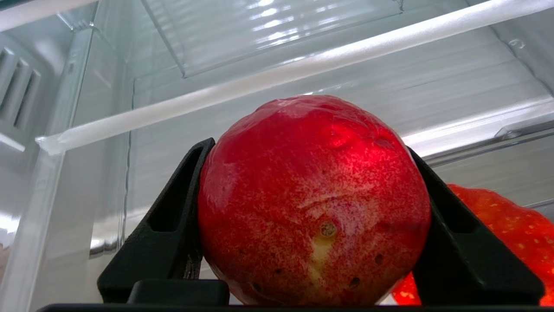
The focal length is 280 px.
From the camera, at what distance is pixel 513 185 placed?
0.772 ft

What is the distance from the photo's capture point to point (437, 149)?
26.0 cm

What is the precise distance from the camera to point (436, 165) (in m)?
0.254

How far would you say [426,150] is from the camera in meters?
0.263

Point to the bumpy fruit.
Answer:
[510,230]

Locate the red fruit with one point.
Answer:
(314, 203)

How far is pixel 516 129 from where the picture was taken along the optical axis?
0.255 metres
